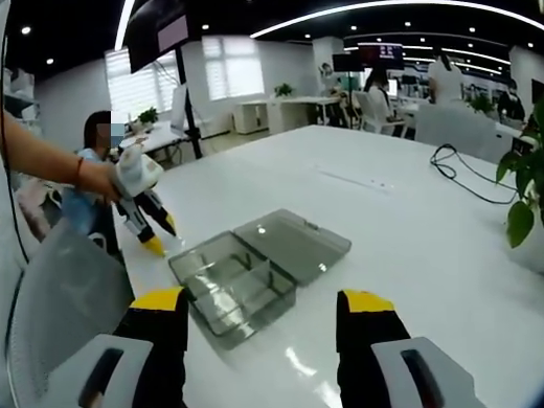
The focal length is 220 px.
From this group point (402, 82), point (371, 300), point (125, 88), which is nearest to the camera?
point (371, 300)

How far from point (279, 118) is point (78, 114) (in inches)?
175.52

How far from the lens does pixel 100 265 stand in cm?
28.9

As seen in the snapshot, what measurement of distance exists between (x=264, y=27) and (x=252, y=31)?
368mm

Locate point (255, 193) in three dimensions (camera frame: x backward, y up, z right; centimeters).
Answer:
(-57.1, 2.8, -4.2)

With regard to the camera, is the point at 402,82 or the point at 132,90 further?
the point at 402,82

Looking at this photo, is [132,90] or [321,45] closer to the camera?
[132,90]

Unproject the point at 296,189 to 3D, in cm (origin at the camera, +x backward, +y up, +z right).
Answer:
(-56.1, 3.6, 6.3)

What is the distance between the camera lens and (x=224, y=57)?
14.921 ft

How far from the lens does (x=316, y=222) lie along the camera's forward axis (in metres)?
0.430

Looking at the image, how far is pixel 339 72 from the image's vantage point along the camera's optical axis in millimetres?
3401

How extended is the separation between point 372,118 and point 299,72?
199.58 inches

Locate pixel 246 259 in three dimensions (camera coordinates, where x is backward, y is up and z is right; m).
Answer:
(-0.339, -0.088, -0.040)

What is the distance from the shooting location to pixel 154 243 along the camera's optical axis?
13.66 inches

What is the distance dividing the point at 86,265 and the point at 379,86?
2391mm

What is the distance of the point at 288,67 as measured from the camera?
561.8 cm

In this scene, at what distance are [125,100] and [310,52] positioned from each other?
558.7 cm

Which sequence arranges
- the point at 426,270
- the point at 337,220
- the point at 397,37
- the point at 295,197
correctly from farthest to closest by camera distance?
the point at 397,37
the point at 295,197
the point at 337,220
the point at 426,270

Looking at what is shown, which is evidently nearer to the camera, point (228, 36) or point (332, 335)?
point (332, 335)

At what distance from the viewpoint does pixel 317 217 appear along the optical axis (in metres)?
0.446

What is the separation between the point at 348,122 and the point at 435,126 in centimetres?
339.0

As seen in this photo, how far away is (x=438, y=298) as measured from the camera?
0.736 feet

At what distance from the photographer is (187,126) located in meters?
1.037
